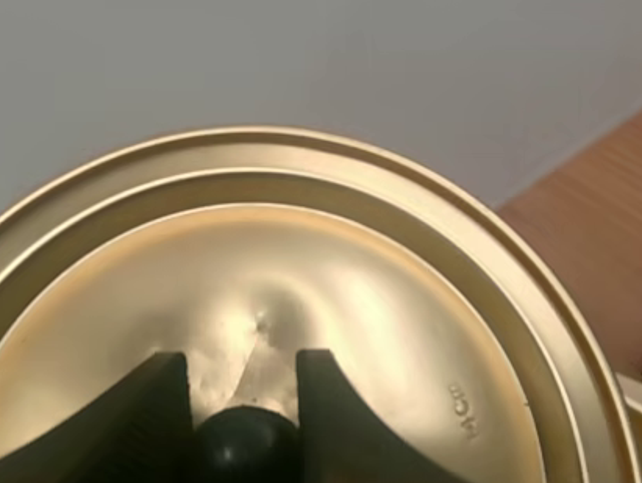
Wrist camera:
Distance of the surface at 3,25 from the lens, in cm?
The range from the camera to the surface at 3,25 is 22.1 centimetres.
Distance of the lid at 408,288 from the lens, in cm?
The range from the camera to the lid at 408,288 is 14.8 centimetres.
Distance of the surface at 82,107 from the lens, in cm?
The range from the camera to the surface at 82,107 is 25.4 centimetres.
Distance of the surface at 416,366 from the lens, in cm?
The range from the camera to the surface at 416,366 is 14.3 centimetres.
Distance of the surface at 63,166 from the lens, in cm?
The range from the camera to the surface at 63,166 is 26.6 centimetres.
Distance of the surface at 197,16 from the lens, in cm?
The range from the camera to the surface at 197,16 is 25.4 centimetres.
